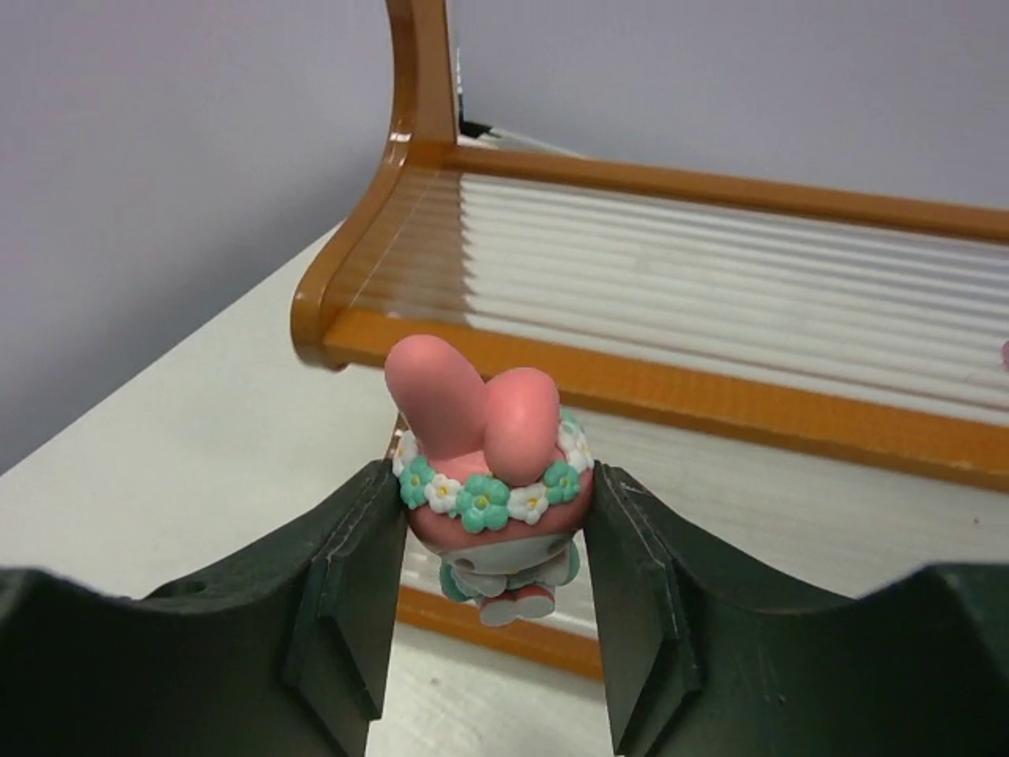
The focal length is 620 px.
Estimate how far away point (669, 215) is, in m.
0.268
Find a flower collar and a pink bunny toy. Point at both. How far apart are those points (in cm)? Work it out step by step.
Flower collar: pixel (484, 500), depth ≈ 12.0 cm
Pink bunny toy: pixel (492, 461), depth ≈ 12.0 cm
Gap across the image ≈ 0.8 cm
Depth gap = 12.0 − 12.0 = 0.0 cm
Straight-line distance = √(gap across the image² + depth gap²) = √(0.8² + 0.0²) = 0.8 cm
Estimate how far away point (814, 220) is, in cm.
26.2
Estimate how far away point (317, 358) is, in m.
0.219
